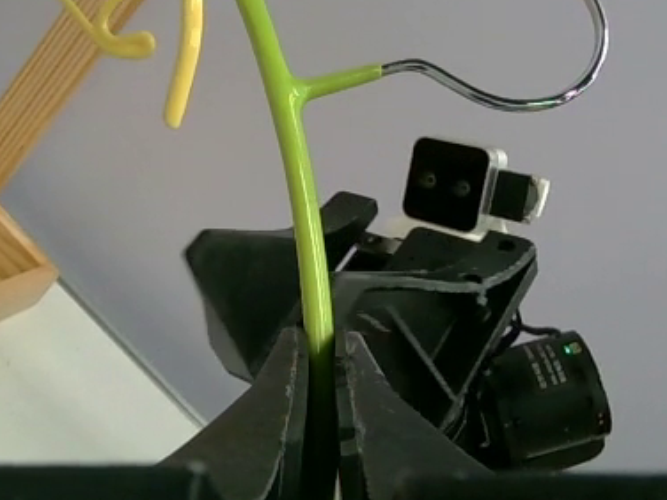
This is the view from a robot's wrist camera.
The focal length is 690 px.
How far from the camera would you say the point at x=313, y=273 is?

It's 144 millimeters away.

What depth does the camera see the point at x=355, y=218 at?

About 312 millimeters from the camera.

For this image, determine the depth of the point at x=392, y=0.

Around 694 millimeters.

Along the viewing direction, how far away is the point at x=602, y=321?

Maybe 727 millimeters.

Could you estimate how far the point at x=87, y=107 is from the camera?

The point at x=87, y=107 sits about 784 millimeters away.

Is the point at x=499, y=195 more remote from the camera than the point at x=258, y=422?

yes

